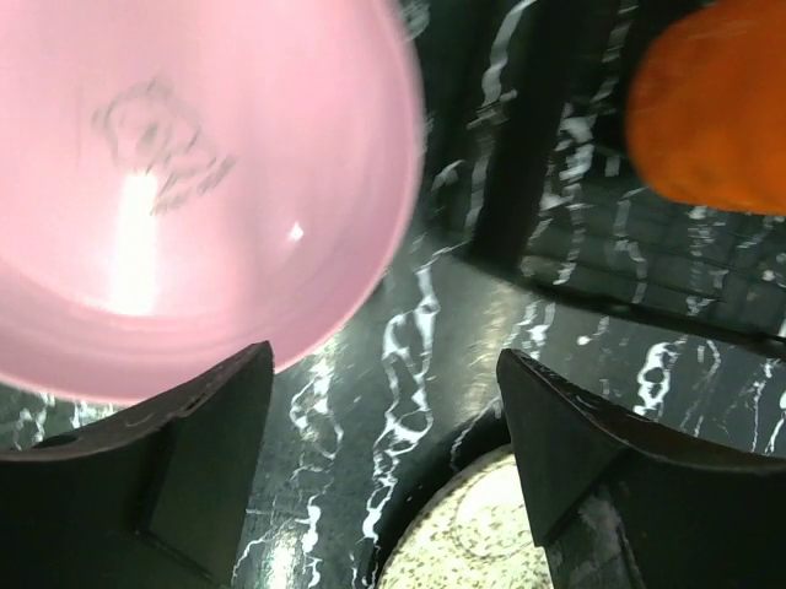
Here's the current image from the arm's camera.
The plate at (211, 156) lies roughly 4.4 in from the fingertips.
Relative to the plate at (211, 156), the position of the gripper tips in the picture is lower.
